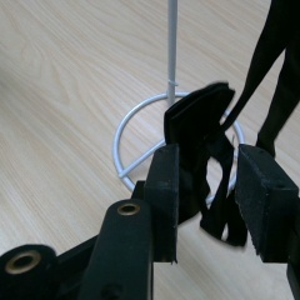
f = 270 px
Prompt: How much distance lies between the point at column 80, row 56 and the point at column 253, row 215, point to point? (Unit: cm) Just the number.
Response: 32.9

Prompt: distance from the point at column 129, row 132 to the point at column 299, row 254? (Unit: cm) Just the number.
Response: 24.0

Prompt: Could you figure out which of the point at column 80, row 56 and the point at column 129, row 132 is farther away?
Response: point at column 80, row 56

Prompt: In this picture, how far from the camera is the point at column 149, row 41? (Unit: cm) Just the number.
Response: 36.3

